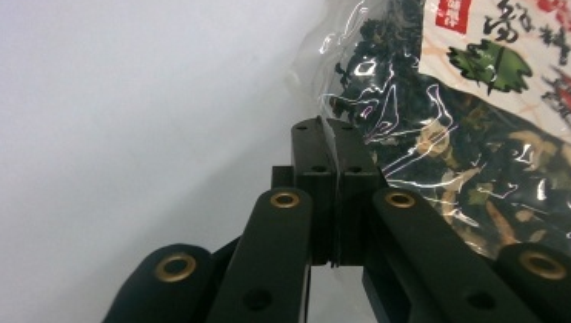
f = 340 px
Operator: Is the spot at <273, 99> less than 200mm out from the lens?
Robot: yep
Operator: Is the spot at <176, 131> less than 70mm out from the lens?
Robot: nope
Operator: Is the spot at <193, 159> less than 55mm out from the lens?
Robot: nope
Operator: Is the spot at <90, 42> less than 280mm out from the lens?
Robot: yep
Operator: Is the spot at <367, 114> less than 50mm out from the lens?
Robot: nope
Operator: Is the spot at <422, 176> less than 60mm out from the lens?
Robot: nope
